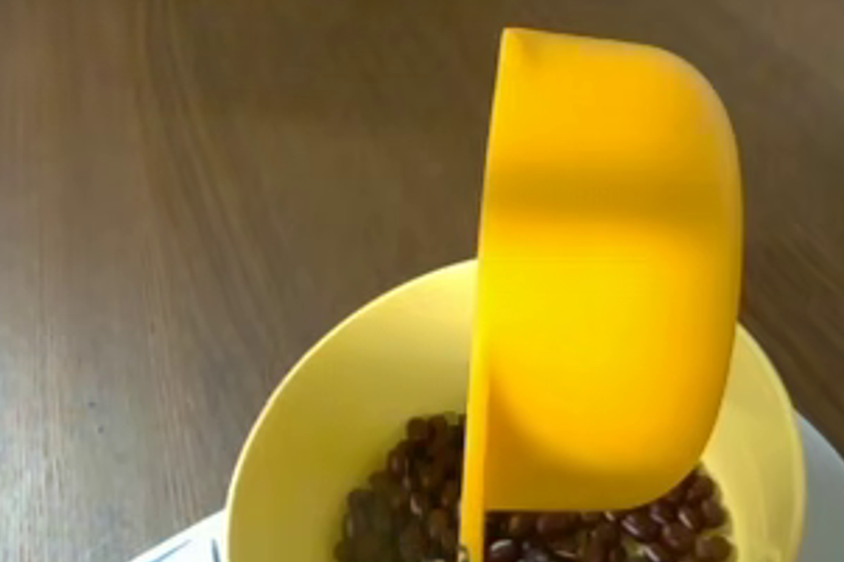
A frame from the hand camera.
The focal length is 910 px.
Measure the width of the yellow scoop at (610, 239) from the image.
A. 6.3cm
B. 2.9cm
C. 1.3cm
B
